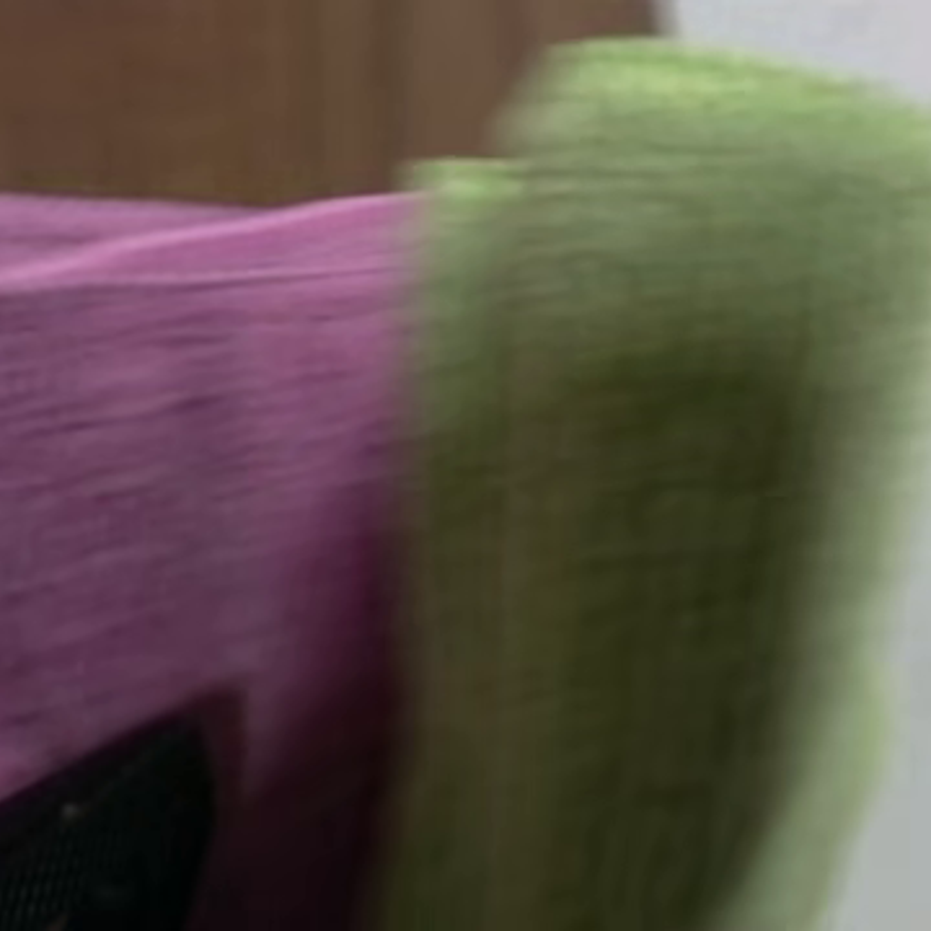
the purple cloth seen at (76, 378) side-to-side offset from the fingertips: left 57 mm
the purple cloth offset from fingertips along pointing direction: 18 mm
